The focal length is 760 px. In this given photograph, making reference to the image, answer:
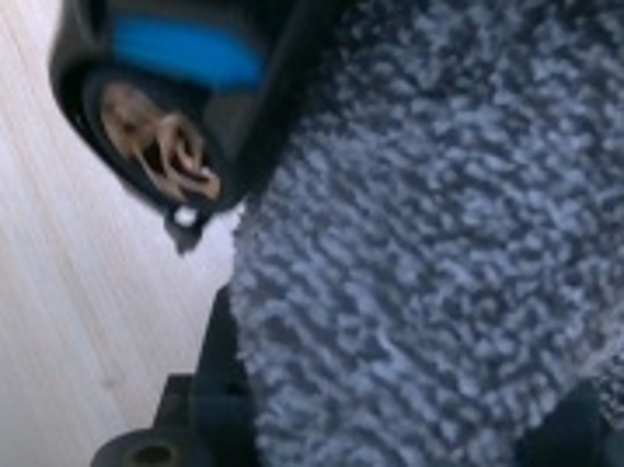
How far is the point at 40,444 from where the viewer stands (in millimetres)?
159

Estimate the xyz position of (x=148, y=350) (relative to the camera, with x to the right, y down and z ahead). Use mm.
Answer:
(-37, 26, 168)

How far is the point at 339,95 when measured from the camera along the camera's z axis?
2.90 inches

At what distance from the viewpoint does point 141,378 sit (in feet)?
0.543

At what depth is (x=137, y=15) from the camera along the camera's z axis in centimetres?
7.3

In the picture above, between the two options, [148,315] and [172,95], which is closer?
[172,95]

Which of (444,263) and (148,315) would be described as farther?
(148,315)

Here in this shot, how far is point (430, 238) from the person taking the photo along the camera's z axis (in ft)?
0.229

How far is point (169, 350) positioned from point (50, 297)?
3.1 centimetres

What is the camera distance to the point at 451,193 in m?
0.070

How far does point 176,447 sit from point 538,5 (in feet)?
0.173

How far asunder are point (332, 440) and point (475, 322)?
0.017m

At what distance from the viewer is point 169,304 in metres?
0.173

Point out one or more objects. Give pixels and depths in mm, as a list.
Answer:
- grey fluffy cloth (531, 134): 68 mm

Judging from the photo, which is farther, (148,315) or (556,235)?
(148,315)

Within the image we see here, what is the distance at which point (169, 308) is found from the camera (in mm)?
172

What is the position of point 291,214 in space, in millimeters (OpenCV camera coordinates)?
(-2, -2, 75)
